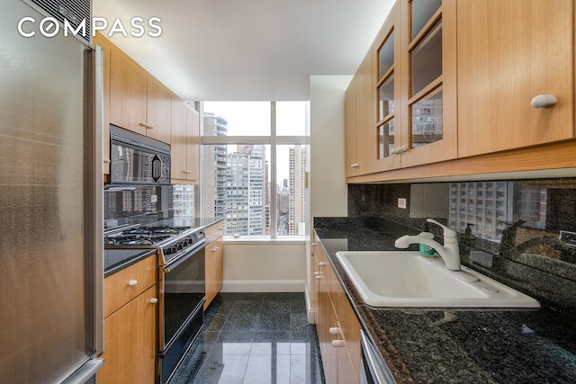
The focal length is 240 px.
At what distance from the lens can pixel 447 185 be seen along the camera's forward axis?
131 cm

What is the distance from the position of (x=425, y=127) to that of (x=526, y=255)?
560 mm

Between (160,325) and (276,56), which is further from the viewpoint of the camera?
(276,56)

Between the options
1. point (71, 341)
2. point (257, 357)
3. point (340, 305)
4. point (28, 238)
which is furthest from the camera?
point (257, 357)

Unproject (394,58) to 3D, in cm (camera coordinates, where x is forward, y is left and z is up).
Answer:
(117, -52, 65)

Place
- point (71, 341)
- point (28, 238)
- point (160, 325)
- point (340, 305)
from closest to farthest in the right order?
point (28, 238), point (71, 341), point (340, 305), point (160, 325)

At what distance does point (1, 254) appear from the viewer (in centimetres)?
60

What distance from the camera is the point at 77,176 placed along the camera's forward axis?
812mm

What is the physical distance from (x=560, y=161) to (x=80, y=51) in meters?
1.34

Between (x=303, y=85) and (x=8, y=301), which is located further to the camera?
(x=303, y=85)

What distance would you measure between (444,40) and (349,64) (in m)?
1.50

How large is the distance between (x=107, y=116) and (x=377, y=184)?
2.19m

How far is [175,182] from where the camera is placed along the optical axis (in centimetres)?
242

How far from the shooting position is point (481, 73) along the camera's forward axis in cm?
61

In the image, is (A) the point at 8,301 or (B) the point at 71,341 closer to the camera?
(A) the point at 8,301

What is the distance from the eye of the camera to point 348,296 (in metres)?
0.84

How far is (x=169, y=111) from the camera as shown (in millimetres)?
2295

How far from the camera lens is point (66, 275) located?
0.77 m

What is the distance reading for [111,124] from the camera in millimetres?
1535

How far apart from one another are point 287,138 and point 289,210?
3.24 feet

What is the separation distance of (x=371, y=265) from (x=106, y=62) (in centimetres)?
198

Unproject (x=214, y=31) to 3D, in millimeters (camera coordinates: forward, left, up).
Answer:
(1695, 514, 1122)

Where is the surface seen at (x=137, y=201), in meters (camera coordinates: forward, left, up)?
(2.28, 1.42, -0.09)
